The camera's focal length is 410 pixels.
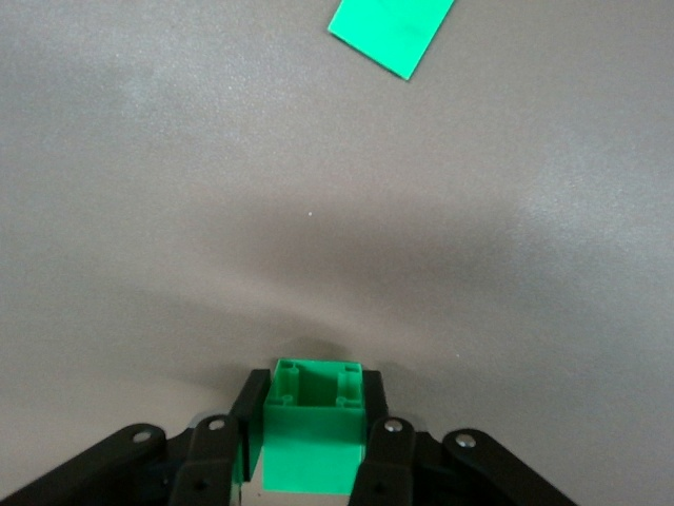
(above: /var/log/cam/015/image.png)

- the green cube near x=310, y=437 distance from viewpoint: 13.1 cm
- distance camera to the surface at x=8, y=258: 15.9 cm
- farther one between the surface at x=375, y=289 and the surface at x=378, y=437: the surface at x=375, y=289
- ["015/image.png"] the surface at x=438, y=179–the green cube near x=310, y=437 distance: 10.0 cm
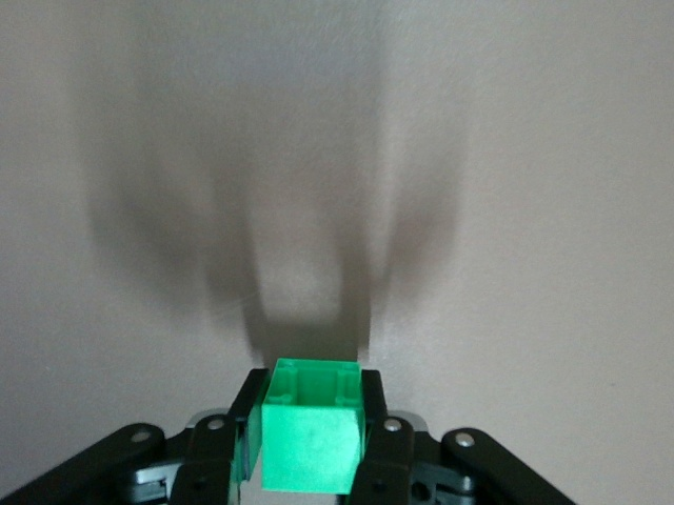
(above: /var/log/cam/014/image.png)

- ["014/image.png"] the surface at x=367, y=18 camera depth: 13.8 cm
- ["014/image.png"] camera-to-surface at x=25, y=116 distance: 13.9 cm
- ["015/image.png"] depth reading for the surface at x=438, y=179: 15.1 cm
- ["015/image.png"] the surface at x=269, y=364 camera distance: 16.6 cm
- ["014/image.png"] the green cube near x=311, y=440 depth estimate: 12.8 cm
